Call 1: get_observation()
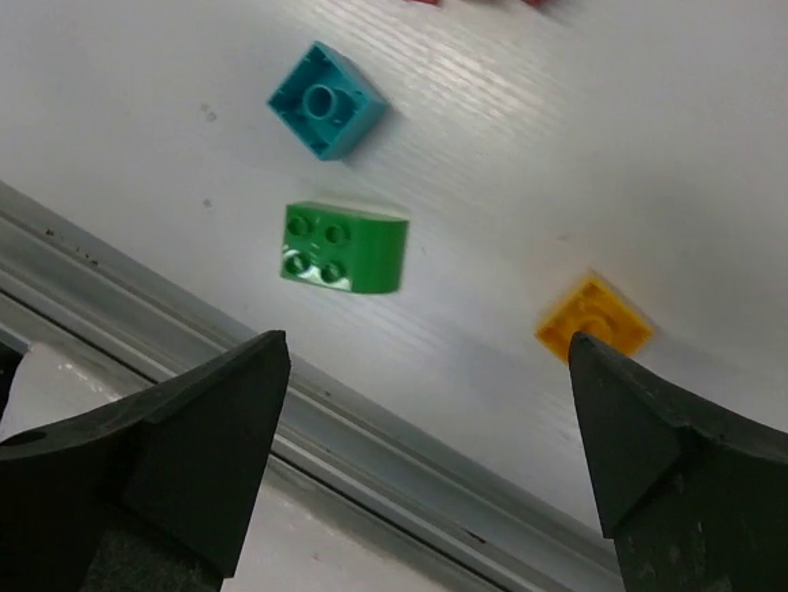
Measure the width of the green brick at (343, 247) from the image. 33 millimeters
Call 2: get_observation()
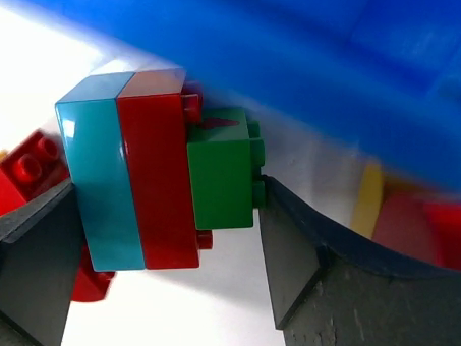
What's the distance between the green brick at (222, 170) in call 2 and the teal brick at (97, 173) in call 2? 38 millimeters
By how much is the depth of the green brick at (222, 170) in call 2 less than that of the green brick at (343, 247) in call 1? 96 millimeters
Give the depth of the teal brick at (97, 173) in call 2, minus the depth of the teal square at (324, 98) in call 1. -85 millimeters
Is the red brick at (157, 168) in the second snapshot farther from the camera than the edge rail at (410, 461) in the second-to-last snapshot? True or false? False
